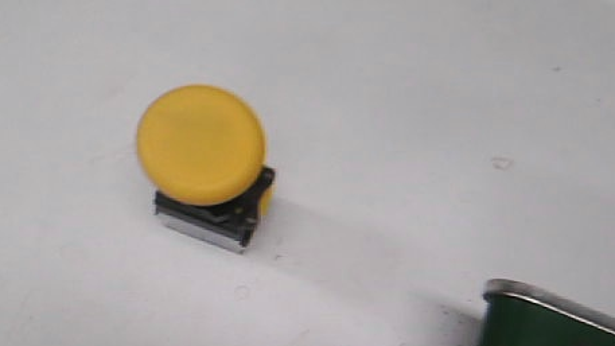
1. What would you say the width of the yellow button seen at (199, 139) is?
38 millimetres
2. depth from camera for the yellow button seen at (199, 139)
201 millimetres
